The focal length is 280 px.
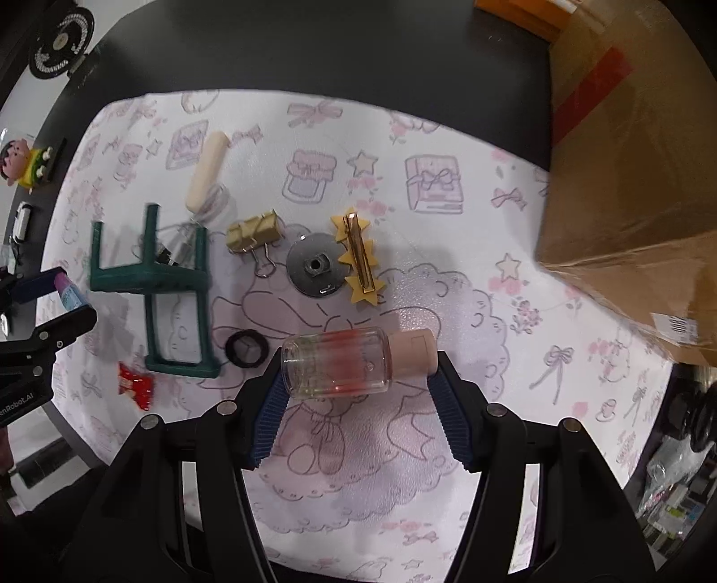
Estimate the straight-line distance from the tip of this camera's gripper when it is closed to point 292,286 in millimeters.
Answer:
62

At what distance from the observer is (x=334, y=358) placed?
102 mm

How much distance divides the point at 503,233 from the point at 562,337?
0.289 ft

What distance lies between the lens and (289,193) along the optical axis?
0.164m

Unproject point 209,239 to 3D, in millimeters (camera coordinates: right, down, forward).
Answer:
(-100, -30, 163)

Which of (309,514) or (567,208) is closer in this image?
(567,208)

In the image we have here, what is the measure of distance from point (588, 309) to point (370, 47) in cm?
27.6

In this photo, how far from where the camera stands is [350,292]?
0.160m

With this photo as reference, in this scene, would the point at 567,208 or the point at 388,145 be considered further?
the point at 388,145

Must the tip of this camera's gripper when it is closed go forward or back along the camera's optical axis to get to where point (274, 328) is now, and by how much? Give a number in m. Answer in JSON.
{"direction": "forward", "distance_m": 0.030}

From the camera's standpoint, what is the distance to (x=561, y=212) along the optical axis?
138 mm

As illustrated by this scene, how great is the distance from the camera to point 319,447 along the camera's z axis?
15.5 centimetres

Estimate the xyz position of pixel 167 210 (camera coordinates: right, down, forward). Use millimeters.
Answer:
(-143, -55, 164)

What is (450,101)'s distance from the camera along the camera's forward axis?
16.7 centimetres

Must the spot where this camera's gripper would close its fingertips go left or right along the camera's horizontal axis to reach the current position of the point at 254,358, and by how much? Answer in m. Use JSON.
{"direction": "left", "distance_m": 0.065}

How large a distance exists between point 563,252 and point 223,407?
0.181 meters

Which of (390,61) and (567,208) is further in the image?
(390,61)

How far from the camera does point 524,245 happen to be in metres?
0.160

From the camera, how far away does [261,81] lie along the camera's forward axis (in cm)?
17.0

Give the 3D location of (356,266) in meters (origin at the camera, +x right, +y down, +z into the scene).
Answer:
(-0.002, -0.010, 0.156)

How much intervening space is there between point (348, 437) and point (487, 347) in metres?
0.104

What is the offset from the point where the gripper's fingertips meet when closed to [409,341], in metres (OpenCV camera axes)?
(0.018, -0.015, -0.027)

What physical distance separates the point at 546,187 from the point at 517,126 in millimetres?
54

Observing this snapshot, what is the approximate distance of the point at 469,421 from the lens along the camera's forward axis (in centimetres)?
6.9

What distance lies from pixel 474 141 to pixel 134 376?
305 millimetres
